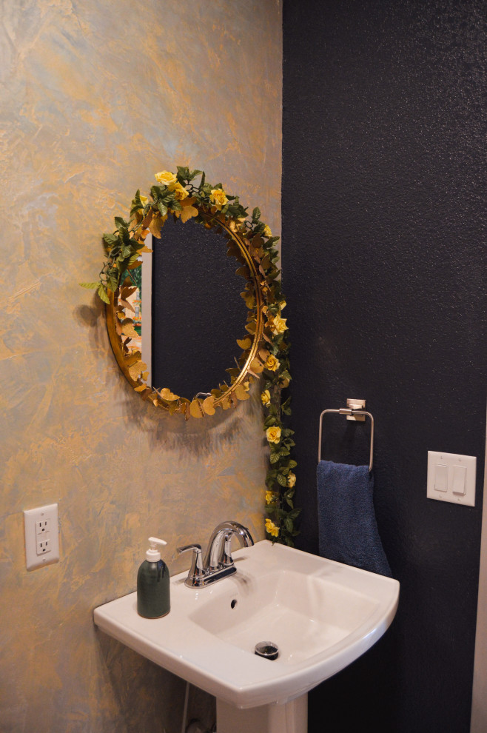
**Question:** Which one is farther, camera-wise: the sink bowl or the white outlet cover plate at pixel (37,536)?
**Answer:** the sink bowl

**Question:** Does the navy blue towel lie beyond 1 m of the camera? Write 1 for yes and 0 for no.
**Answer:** 1

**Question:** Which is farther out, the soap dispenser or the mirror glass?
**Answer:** the mirror glass

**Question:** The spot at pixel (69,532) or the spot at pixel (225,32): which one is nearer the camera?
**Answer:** the spot at pixel (69,532)

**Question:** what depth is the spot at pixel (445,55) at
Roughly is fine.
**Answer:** 1.5 m

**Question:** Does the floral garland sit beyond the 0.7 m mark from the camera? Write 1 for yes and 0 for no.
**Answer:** 1

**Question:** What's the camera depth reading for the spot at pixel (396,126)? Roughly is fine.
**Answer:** 1.5 m

